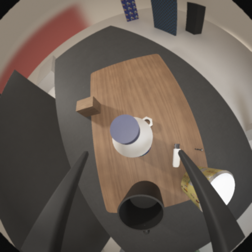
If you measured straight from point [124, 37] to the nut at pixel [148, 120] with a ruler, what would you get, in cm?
48.9 centimeters.
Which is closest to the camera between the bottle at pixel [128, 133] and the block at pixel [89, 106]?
The bottle.
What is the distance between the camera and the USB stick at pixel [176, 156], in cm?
20.2 centimeters.
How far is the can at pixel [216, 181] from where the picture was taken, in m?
0.088 meters.
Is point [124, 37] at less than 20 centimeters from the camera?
Nope.
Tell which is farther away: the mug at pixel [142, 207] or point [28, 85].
Point [28, 85].
